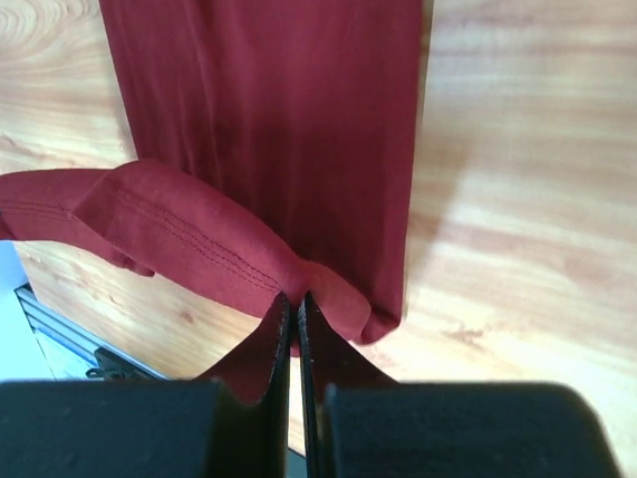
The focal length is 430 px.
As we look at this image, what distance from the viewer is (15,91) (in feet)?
1.30

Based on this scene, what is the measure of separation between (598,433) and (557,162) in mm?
178

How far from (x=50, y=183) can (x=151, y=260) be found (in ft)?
0.29

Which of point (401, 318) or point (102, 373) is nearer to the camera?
point (401, 318)

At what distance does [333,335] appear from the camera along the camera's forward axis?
0.332ft

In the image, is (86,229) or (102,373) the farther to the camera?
(102,373)

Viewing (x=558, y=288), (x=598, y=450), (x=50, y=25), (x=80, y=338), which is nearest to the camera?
(x=598, y=450)

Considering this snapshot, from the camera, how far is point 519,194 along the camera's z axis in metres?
0.20

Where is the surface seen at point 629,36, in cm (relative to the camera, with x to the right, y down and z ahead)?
(10.9, -7.1, 15.6)

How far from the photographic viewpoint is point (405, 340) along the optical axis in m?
0.27

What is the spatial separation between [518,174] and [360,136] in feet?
0.25

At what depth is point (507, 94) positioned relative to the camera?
0.603 ft

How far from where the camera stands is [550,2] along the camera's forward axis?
0.16 meters

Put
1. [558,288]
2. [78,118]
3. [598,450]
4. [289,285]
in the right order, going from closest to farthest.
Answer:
[598,450] → [289,285] → [558,288] → [78,118]

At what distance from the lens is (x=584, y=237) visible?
193mm

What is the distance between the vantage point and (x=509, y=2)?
0.555 ft

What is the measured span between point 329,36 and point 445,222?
0.11 metres

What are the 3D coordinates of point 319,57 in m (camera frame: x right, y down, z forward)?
(0.000, -0.088, 0.211)

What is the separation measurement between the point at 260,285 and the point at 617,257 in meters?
0.15

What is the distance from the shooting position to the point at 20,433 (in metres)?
0.03

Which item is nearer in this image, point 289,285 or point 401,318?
point 289,285

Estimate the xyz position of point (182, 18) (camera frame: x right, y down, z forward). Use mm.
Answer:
(-79, -128, 246)

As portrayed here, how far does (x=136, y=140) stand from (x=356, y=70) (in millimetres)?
194
